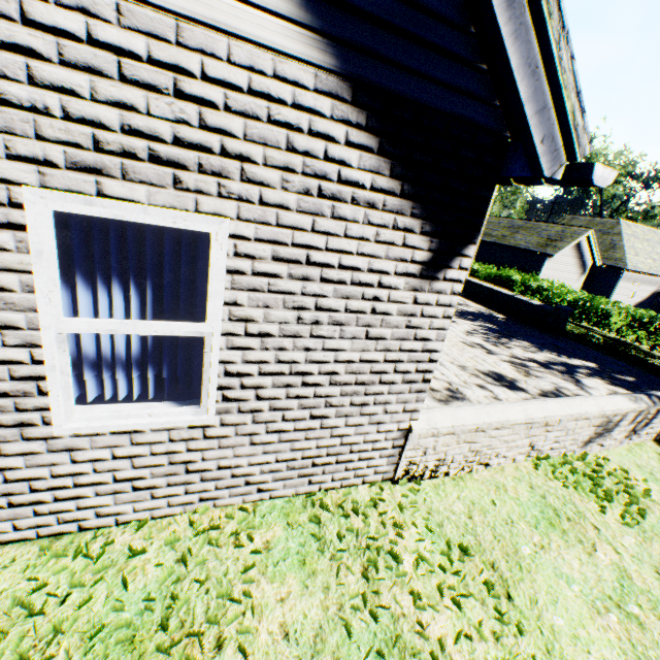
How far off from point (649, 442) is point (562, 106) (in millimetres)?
6496

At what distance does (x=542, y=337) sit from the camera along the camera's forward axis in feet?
36.4

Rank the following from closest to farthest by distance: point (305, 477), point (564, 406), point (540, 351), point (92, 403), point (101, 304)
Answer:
point (101, 304) < point (305, 477) < point (92, 403) < point (564, 406) < point (540, 351)

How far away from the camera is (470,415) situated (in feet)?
12.7

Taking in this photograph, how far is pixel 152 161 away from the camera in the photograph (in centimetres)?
187

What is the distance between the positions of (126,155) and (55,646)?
9.55 feet

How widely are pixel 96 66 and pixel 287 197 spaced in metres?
1.13

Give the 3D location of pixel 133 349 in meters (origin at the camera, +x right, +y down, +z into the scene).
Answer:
(-1.51, 0.15, 2.54)

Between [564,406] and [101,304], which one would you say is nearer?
[101,304]

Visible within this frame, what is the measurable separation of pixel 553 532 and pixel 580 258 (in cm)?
2904

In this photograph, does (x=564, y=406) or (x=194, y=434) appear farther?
(x=564, y=406)

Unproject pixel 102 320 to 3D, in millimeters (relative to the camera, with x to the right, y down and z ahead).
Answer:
(-1458, -63, 2115)

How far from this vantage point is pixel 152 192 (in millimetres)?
1931

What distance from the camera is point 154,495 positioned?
9.03 feet

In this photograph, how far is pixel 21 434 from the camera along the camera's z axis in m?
2.20

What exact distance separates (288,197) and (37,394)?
208 cm

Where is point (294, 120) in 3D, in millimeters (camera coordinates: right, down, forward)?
(-220, -1298, 2041)

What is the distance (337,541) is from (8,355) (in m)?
2.85

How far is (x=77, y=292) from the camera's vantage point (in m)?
2.26

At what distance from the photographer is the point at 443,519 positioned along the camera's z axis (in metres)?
3.43

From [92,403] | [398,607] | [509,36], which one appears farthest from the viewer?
[92,403]

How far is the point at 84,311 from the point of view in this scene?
2.33 metres
